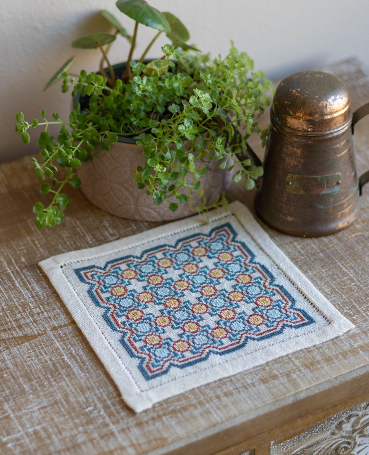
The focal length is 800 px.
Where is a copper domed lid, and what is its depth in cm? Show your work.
Pixel: (311, 102)
Edges: (273, 102), (349, 102)
Span in the image = 349 − 273 = 76 px
Real span ≈ 6.7 cm
Depth = focal length × real span / span in the image = 800 × 6.7 / 76 = 70.5 cm
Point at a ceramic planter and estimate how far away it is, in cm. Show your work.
Pixel: (122, 183)
Edges: (84, 163), (209, 204)
Span in the image = √((209 − 84)² + (204 − 163)²) = 132 px
Real span ≈ 12.9 cm
Depth = focal length × real span / span in the image = 800 × 12.9 / 132 = 78.2 cm
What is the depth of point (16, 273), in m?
0.740
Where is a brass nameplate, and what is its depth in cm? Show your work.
Pixel: (313, 184)
Edges: (285, 184), (341, 183)
Span in the image = √((341 − 285)² + (184 − 183)²) = 56 px
Real span ≈ 5.1 cm
Depth = focal length × real span / span in the image = 800 × 5.1 / 56 = 72.9 cm
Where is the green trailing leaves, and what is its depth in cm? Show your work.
Pixel: (153, 118)
Edges: (24, 142), (271, 89)
Span in the image = √((271 − 24)² + (142 − 89)²) = 253 px
Real span ≈ 23.6 cm
Depth = focal length × real span / span in the image = 800 × 23.6 / 253 = 74.6 cm
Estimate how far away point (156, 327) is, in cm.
68.9
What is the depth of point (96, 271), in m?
0.741
